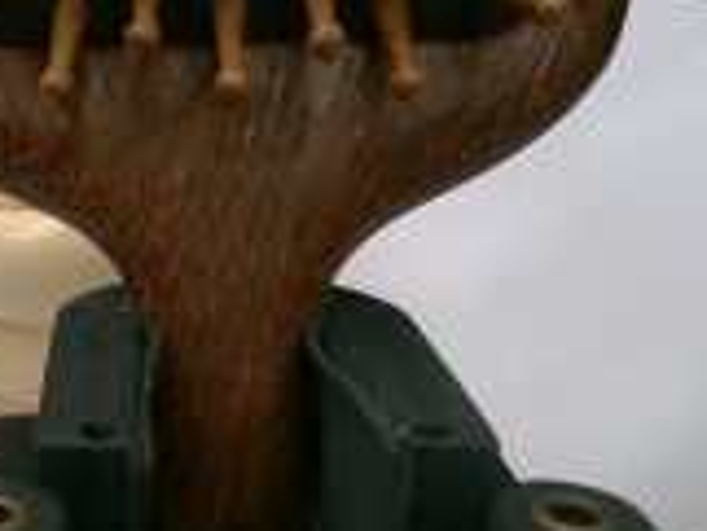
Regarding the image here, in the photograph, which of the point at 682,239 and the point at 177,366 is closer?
the point at 177,366

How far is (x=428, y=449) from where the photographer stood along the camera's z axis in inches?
2.67

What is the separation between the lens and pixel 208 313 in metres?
0.08

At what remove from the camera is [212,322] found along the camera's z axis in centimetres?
8.1

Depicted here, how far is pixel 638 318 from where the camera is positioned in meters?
0.35

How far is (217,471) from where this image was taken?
0.08 m

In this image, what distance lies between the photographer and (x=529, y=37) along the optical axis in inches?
3.37

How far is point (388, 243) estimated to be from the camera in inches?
15.48

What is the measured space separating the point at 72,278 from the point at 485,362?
0.15 metres

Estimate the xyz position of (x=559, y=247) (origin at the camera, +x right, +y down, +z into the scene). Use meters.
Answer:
(0.073, -0.006, 0.382)

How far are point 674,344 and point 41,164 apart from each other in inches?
11.35

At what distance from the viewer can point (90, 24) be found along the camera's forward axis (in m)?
0.07

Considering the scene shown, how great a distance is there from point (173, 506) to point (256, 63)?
39mm

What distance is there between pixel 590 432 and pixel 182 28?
24.9cm

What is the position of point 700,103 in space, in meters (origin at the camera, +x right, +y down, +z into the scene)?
(0.145, -0.070, 0.463)

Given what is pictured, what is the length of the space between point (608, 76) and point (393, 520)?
45.3cm

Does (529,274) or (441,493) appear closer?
(441,493)

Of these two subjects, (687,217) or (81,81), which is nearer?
(81,81)

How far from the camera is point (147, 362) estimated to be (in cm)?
7.8

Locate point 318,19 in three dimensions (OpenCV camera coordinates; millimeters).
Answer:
(-3, -19, 75)

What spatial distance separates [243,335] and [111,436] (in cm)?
1.7
